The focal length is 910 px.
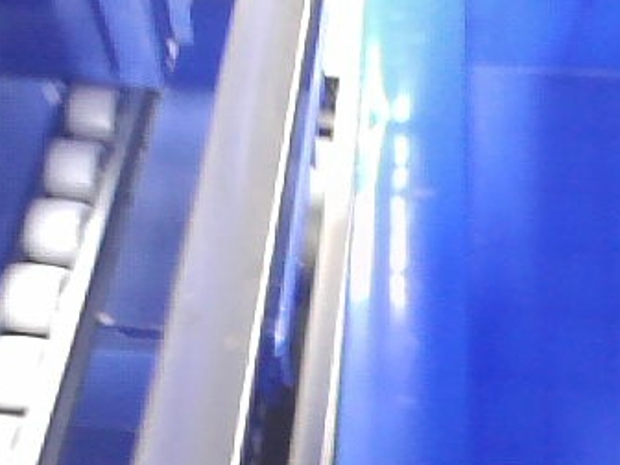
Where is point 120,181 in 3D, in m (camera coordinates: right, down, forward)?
(-0.094, -0.025, 0.468)

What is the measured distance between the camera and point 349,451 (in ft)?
0.31

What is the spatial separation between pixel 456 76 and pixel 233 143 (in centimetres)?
25.1

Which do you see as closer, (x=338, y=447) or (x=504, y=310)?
(x=338, y=447)

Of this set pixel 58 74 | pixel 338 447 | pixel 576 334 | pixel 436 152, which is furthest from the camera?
pixel 58 74

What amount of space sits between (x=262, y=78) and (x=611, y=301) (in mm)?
169

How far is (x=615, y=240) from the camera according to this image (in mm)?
287

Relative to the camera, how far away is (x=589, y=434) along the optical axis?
10.37 inches

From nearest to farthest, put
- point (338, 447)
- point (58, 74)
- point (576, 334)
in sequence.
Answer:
point (338, 447), point (576, 334), point (58, 74)

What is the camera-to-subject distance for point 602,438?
0.862 feet

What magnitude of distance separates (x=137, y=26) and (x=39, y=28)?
4.4 centimetres

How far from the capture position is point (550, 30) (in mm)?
294

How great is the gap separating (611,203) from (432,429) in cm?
21.4

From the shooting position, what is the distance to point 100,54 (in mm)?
462

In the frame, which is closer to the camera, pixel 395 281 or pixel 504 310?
pixel 395 281

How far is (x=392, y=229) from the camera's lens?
0.11 m

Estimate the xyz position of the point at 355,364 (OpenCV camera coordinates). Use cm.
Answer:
(0.5, 1.5, 10.3)

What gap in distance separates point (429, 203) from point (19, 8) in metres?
0.36

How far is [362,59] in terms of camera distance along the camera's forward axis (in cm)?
12.6

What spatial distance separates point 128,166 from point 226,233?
14.2cm

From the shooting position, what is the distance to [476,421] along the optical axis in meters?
0.27

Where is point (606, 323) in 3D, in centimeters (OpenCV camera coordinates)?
(9.1, 2.8, 27.7)

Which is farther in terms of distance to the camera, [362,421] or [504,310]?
[504,310]
